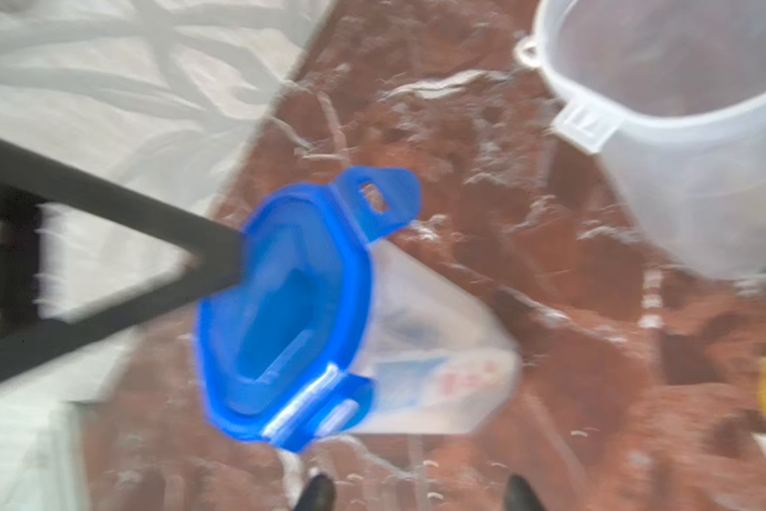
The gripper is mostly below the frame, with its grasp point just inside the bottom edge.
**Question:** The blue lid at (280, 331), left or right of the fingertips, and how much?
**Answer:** Left: 46 millimetres

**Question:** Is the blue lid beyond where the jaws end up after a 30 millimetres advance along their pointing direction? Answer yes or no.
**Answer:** Yes

